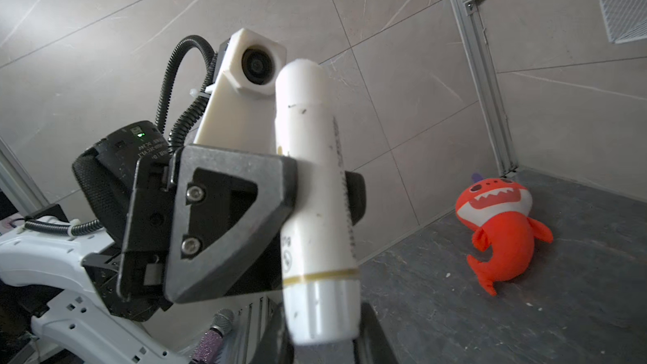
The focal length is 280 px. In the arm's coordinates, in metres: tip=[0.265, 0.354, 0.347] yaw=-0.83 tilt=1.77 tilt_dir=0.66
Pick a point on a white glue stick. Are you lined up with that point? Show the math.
White glue stick: pixel (317, 236)
Going straight down, the gripper lands at: (323, 315)
Offset right in the image ≈ 0.010 m (measured parallel to the ground, though from here the point appears left of the landing spot)
Offset up in the image ≈ -0.005 m (measured parallel to the ground, though from here the point appears above the landing spot)
Image right, in the arm's axes = (cos(yaw), sin(yaw)) = (cos(-0.83), sin(-0.83)) = (0.675, -0.738)
Image up, in the arm's axes = (-sin(yaw), cos(yaw)) = (0.738, 0.675)
Move = offset right × image right + offset up × image up = 0.010 × (0.675, -0.738) + (-0.005) × (0.738, 0.675) = (0.003, -0.011) m
New position = tip + move = (0.265, 0.354) + (0.003, -0.011) = (0.268, 0.343) m
Distance to move = √(0.003² + (-0.011)²) = 0.011 m
Lined up (within 0.02 m)? 0.011 < 0.02, so yes
